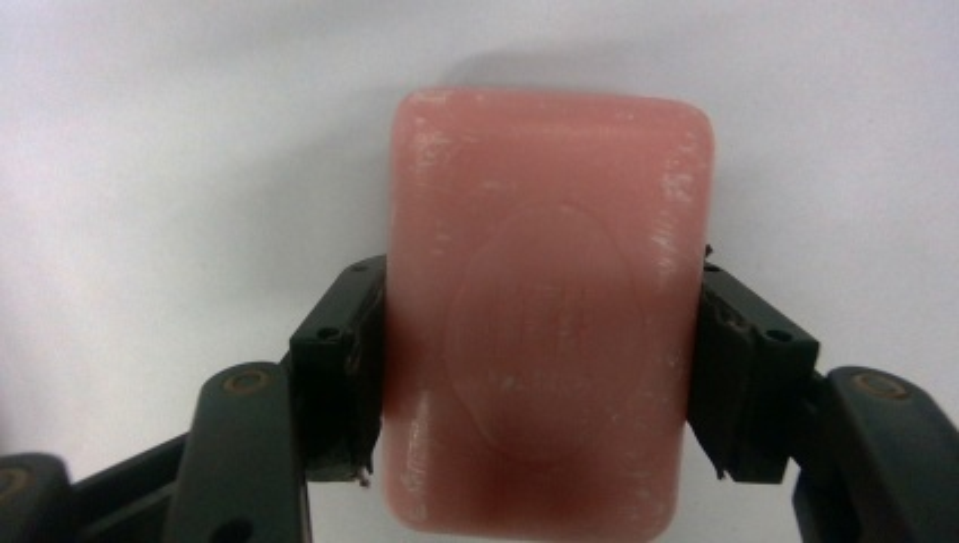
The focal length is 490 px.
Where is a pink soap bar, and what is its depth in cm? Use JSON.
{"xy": [550, 182], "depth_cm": 7.4}
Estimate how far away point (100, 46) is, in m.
0.103
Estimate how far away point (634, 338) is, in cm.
7.6
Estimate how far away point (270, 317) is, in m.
0.111
